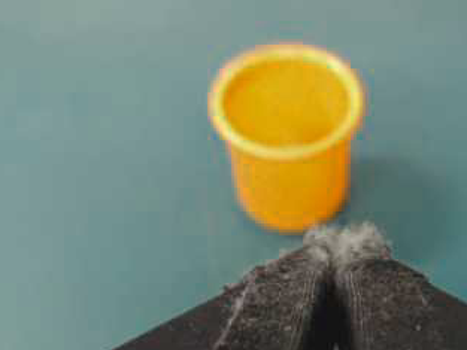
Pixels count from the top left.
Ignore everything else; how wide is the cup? It measures about 55mm.
